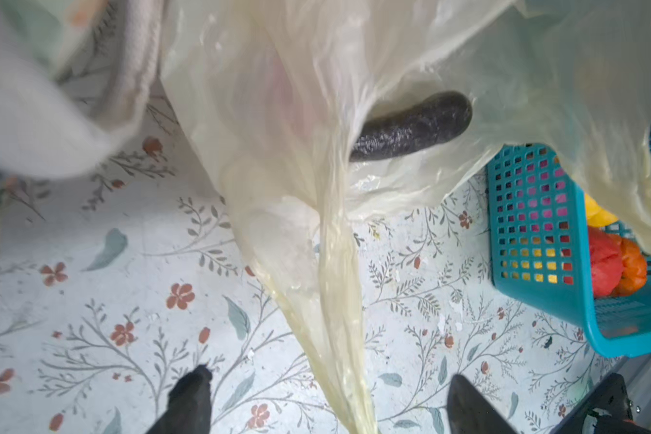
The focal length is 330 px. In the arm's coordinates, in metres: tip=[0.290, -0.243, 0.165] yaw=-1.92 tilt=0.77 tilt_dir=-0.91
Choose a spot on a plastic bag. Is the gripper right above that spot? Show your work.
Plastic bag: pixel (318, 16)
Where the gripper would land: (224, 323)
Offset right in the image ≈ -0.007 m, after correcting for the viewing angle (in raw pixels, the point is right of the landing spot)
Offset up in the image ≈ 0.105 m
Image right, in the arm's axes = (cos(yaw), sin(yaw)) = (cos(-1.92), sin(-1.92)) = (-0.342, -0.940)
Image up, in the arm's axes = (-sin(yaw), cos(yaw)) = (0.940, -0.342)
Move = offset right * image right + offset up * image up = -0.007 * (-0.342, -0.940) + 0.105 * (0.940, -0.342) = (0.101, -0.029) m
Goal = tip + move = (0.290, -0.243) + (0.101, -0.029) = (0.391, -0.272) m
Length of the move = sqrt(0.101^2 + (-0.029)^2) = 0.105 m
Lined up (within 0.02 m)? 0.105 >= 0.02, so no
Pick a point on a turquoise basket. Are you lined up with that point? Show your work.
Turquoise basket: pixel (541, 260)
Where the gripper would land: (224, 323)
Offset right in the image ≈ 0.263 m
Offset up in the image ≈ 0.040 m
Image right, in the arm's axes = (cos(yaw), sin(yaw)) = (cos(-1.92), sin(-1.92)) = (-0.342, -0.940)
Image up, in the arm's axes = (-sin(yaw), cos(yaw)) = (0.940, -0.342)
Move = offset right * image right + offset up * image up = 0.263 * (-0.342, -0.940) + 0.040 * (0.940, -0.342) = (-0.052, -0.261) m
Goal = tip + move = (0.290, -0.243) + (-0.052, -0.261) = (0.238, -0.504) m
Length of the move = sqrt((-0.052)^2 + (-0.261)^2) = 0.266 m
Lined up (within 0.02 m)? 0.266 >= 0.02, so no
